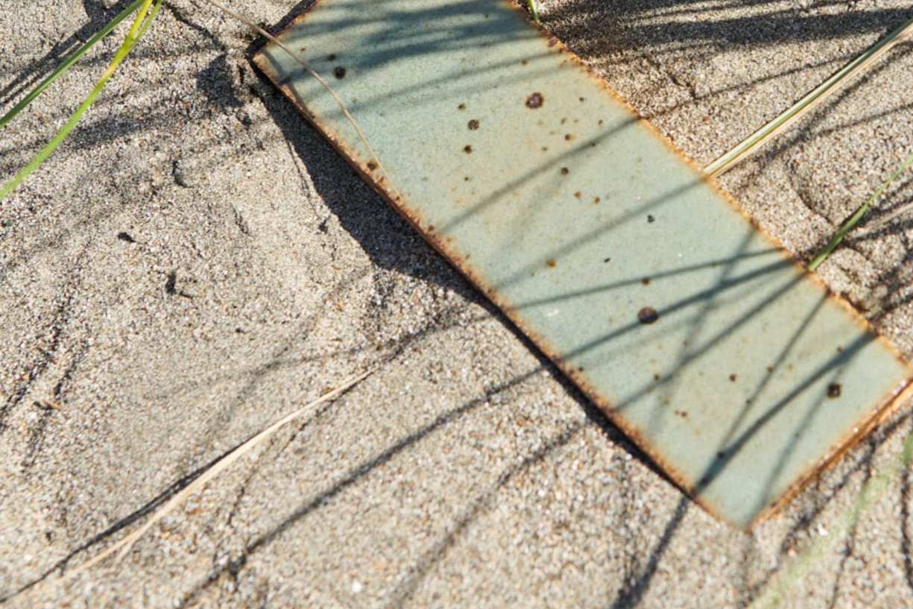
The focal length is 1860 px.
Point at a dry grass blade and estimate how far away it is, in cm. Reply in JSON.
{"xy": [210, 476], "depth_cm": 52.3}
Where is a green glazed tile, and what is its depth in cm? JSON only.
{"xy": [588, 226], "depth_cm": 53.5}
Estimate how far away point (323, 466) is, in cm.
52.4
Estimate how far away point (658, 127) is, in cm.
56.1
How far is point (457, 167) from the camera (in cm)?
54.8
